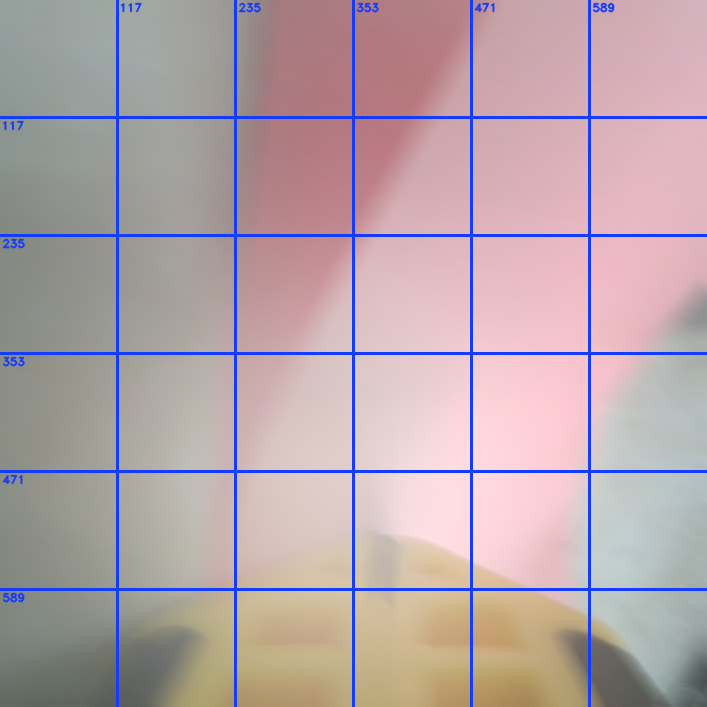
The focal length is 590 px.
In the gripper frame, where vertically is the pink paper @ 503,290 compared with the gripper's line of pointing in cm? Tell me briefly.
A correction of 4.5 cm up.

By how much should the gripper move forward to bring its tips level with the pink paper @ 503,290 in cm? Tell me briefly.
That'd be 0.6 cm.

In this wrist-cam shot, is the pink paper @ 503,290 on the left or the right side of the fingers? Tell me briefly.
Right, as far as I can tell.

